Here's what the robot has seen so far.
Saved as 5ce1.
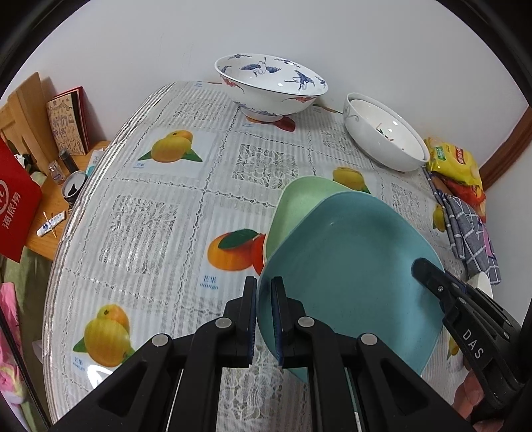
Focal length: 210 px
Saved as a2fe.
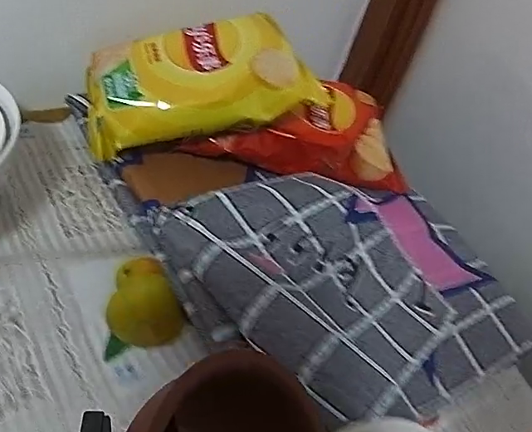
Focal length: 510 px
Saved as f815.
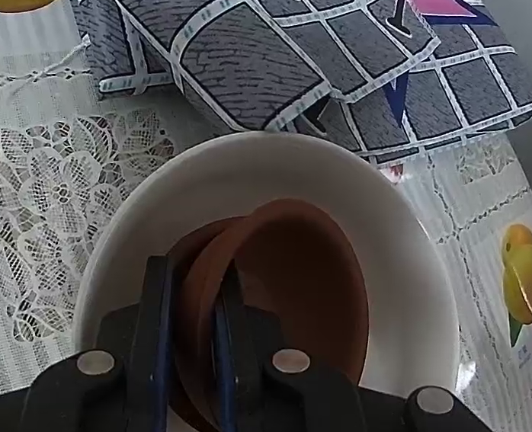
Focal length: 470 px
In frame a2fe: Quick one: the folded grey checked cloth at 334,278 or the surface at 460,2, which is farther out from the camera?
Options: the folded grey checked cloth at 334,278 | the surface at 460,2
the surface at 460,2
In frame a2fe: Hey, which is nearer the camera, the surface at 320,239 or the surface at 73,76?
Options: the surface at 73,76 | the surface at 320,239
the surface at 320,239
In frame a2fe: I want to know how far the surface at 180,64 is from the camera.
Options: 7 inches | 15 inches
15 inches
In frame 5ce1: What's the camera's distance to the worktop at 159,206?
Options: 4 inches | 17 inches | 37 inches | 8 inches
8 inches
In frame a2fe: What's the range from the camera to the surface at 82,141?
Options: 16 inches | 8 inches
16 inches
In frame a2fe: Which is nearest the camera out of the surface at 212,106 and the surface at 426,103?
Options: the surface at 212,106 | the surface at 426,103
the surface at 212,106
